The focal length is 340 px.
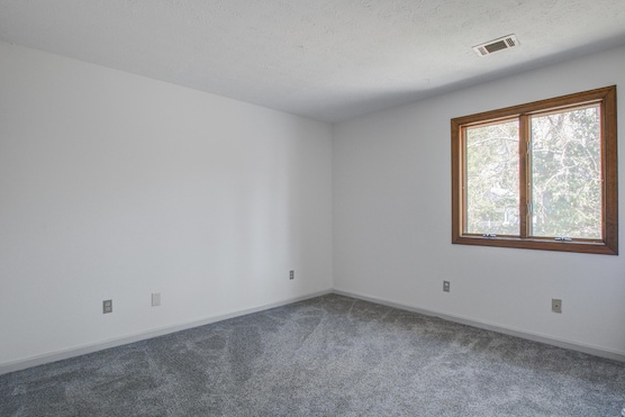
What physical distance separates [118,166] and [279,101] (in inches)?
73.1

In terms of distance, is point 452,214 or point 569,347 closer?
point 569,347

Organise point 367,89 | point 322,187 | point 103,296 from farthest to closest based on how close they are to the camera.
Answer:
point 322,187
point 367,89
point 103,296

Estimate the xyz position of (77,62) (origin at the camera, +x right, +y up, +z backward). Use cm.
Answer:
(-197, 123, -296)

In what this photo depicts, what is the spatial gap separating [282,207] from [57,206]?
2.33 metres

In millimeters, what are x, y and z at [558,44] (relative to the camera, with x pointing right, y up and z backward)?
(1904, 1270, -2558)

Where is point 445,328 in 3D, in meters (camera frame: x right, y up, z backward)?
(1.36, -1.22, -3.38)

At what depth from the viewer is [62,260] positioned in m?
2.85

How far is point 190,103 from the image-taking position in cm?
361

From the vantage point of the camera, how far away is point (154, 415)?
79.4 inches

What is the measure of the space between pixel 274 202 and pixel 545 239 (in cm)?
296

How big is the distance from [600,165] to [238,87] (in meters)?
3.39

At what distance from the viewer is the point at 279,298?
171 inches

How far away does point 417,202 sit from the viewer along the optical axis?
3961mm

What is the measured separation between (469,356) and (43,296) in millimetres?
3445

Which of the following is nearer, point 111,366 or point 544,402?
point 544,402

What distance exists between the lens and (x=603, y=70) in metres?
2.65

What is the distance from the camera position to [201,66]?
10.1 feet

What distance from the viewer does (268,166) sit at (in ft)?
14.1

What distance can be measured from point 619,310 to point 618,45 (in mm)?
2080

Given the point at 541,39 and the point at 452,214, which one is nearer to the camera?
the point at 541,39

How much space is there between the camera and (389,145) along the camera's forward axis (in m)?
4.26

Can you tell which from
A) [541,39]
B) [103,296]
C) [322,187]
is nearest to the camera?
[541,39]
